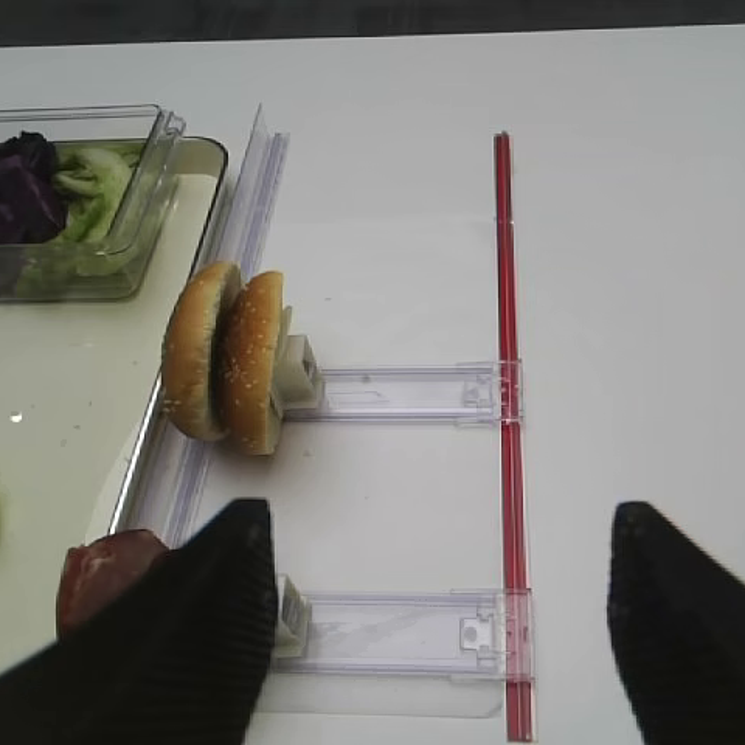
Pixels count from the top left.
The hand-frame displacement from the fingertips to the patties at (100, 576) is 0.13 metres to the left, 0.12 metres down and 0.15 metres forward.
